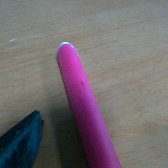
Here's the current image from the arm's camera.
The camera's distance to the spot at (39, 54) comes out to 14 centimetres.
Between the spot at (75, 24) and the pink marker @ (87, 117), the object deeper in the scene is the spot at (75, 24).
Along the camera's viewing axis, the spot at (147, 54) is 14 centimetres out.
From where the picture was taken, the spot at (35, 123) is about 9 centimetres away.
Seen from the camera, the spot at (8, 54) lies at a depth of 14 centimetres.
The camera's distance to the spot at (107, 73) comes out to 13 centimetres.
